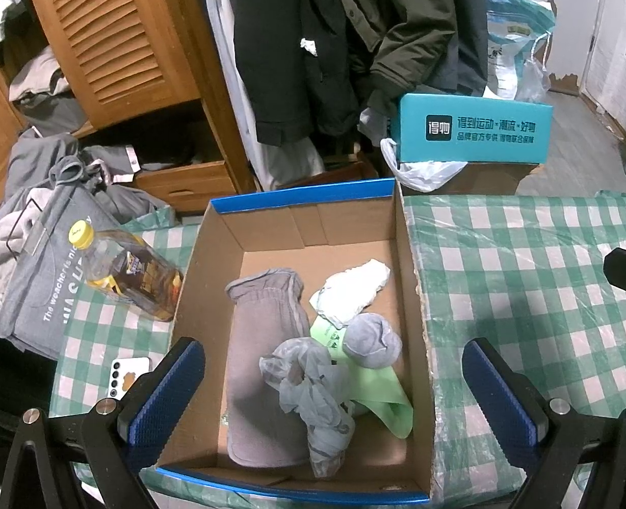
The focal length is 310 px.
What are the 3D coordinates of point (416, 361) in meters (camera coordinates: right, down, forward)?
(0.093, 0.099, 0.263)

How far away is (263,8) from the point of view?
0.422 m

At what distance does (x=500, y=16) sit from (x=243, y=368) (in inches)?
28.51

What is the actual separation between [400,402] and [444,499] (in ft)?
0.396

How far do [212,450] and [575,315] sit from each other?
1.621 feet

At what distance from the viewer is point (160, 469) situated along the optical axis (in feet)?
0.648

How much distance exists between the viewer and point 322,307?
1.094 ft

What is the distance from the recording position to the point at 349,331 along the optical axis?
0.308 metres

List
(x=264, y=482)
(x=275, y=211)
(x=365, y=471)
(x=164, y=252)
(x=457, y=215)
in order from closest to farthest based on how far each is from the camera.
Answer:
(x=264, y=482) < (x=365, y=471) < (x=275, y=211) < (x=457, y=215) < (x=164, y=252)

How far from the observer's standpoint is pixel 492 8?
387mm

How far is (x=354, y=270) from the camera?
352 mm

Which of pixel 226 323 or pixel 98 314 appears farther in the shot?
pixel 98 314

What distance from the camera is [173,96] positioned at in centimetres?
62.8

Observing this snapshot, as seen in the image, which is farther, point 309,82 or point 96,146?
point 96,146

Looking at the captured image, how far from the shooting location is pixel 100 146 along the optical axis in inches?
31.53

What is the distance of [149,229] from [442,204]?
0.484m

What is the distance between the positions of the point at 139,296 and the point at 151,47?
1.845 ft

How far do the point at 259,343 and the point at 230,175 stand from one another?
0.672 m

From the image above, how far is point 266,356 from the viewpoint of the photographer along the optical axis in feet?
0.878

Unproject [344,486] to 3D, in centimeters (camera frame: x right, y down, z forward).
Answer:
(2.5, 20.7, 22.1)

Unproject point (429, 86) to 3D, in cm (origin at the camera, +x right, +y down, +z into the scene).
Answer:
(22.2, -32.4, 51.1)

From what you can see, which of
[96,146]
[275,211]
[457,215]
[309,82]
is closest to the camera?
[275,211]
